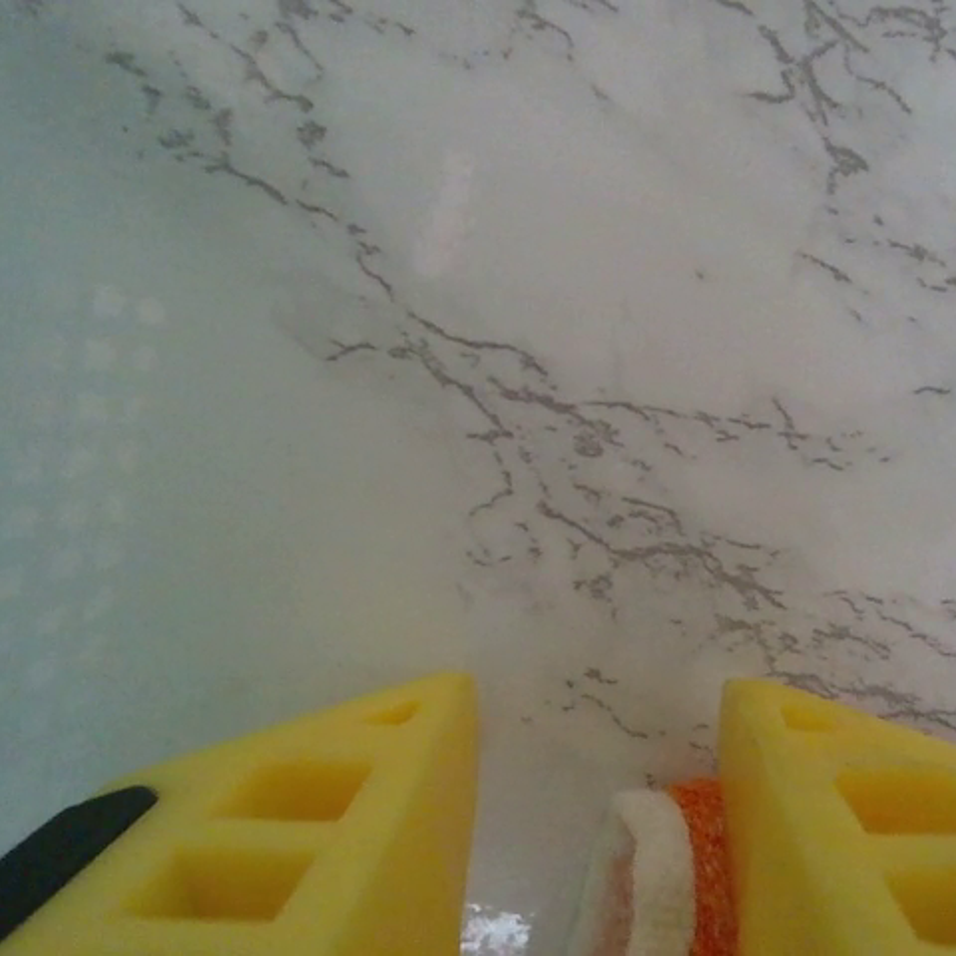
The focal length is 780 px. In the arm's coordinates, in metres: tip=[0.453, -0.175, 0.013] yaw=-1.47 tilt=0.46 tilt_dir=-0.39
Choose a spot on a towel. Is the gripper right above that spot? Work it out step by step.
Towel: pixel (658, 897)
Going straight down, the gripper lands at: (600, 713)
Error right in the image ≈ 0.004 m
Error up in the image ≈ -0.017 m
Image right, in the arm's axes = (cos(yaw), sin(yaw)) = (cos(-1.47), sin(-1.47)) = (0.101, -0.995)
Image up, in the arm's axes = (-sin(yaw), cos(yaw)) = (0.995, 0.101)
Move = error right · image right + error up · image up = 0.004 · (0.101, -0.995) + (-0.017) · (0.995, 0.101) = (-0.017, -0.006) m
Goal = tip + move = (0.453, -0.175) + (-0.017, -0.006) = (0.436, -0.181) m
Length of the move = √((-0.017)² + (-0.006)²) = 0.018 m
Lined up (within 0.02 m)? 0.018 < 0.02, so yes
